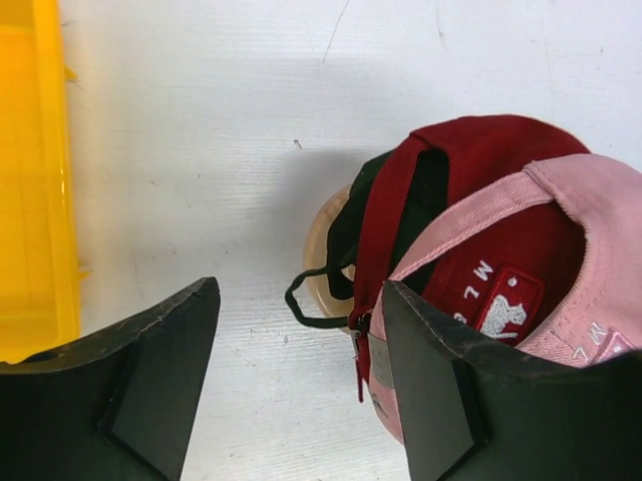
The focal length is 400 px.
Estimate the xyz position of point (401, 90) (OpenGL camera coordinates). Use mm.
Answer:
(82, 143, -364)

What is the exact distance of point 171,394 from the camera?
4.05 inches

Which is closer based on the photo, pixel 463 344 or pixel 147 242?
pixel 463 344

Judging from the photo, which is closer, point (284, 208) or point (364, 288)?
point (364, 288)

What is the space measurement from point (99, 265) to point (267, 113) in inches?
7.35

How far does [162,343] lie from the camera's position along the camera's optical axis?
97mm

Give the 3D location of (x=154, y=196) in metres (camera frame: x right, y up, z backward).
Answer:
(-0.130, 0.039, -0.322)

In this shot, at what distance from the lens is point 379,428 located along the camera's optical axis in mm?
401

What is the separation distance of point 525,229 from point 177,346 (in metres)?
0.125

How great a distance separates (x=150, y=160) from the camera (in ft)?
1.044

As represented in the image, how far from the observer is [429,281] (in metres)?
0.150

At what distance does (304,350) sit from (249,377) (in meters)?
0.056

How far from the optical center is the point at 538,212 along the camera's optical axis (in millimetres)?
145

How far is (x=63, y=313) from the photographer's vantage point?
0.260 meters

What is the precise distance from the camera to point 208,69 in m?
0.321

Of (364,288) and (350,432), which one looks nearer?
(364,288)

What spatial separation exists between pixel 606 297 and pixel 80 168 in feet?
1.112

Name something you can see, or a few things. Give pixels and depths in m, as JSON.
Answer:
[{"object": "wooden stand", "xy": [318, 241], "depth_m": 0.347}]
